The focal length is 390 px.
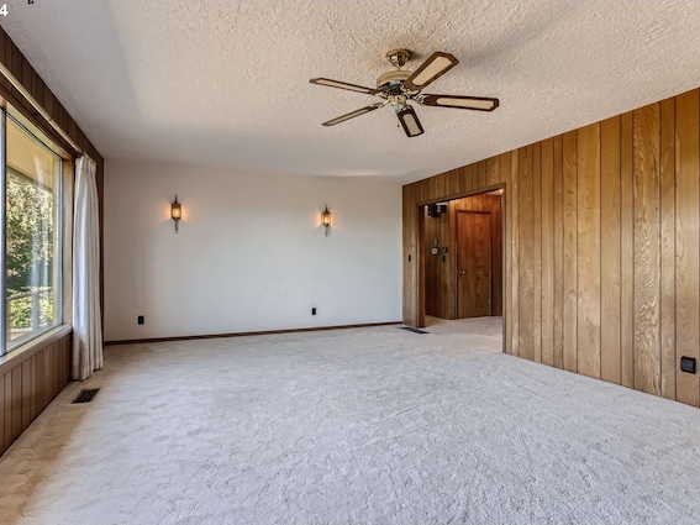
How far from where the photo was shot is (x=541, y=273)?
4534 mm

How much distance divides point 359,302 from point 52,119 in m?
4.91

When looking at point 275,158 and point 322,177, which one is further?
point 322,177

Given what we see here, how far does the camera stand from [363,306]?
270 inches

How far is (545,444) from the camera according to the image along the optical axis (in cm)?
245

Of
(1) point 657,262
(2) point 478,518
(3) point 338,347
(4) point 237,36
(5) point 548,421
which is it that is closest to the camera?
(2) point 478,518

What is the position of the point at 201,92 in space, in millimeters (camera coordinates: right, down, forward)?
(-1176, -1351, 3096)

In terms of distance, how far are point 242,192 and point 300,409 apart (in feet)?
12.9

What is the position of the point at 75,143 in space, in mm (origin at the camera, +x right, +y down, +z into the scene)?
(-2602, -1124, 3694)

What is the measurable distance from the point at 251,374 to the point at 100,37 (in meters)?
2.98

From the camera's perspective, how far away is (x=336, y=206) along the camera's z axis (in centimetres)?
667

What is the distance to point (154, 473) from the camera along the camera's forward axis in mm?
2101

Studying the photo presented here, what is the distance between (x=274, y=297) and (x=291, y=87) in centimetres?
381

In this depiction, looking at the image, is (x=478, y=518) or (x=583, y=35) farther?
(x=583, y=35)

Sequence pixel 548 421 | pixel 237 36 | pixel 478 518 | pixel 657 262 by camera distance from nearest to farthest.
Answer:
pixel 478 518 < pixel 237 36 < pixel 548 421 < pixel 657 262

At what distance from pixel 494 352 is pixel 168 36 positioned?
4618 mm

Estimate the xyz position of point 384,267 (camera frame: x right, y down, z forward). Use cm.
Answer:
(62, 9, 703)

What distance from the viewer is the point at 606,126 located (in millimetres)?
3770

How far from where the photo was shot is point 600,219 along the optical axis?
3.86 meters

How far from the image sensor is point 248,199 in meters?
6.05

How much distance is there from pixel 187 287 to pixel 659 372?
5596 mm

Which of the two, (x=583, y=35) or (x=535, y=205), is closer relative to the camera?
(x=583, y=35)

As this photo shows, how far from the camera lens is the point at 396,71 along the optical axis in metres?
2.47
